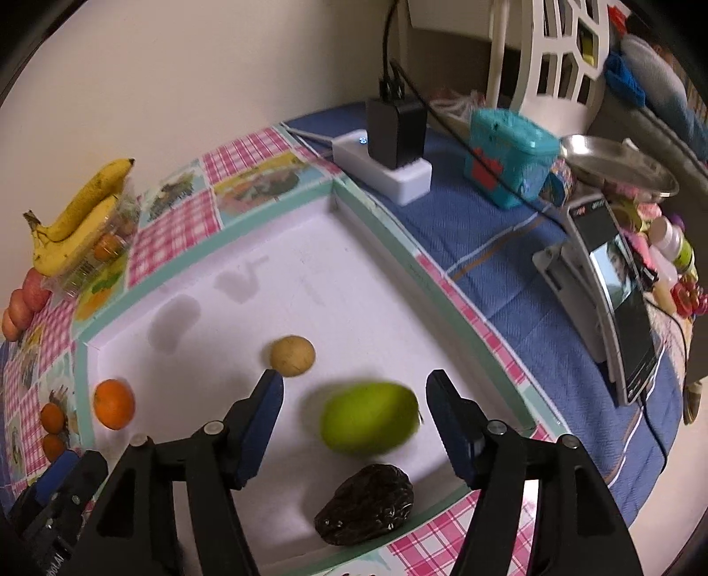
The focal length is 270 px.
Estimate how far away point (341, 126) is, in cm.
35.2
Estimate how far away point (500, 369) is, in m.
0.132
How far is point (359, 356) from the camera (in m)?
0.168
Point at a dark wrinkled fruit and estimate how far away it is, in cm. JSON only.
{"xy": [365, 509], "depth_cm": 10.1}
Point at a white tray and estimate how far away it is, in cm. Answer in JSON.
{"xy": [248, 248], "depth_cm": 21.7}
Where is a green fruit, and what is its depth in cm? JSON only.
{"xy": [369, 419], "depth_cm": 11.8}
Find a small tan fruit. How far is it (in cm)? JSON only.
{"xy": [292, 355], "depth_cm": 14.8}
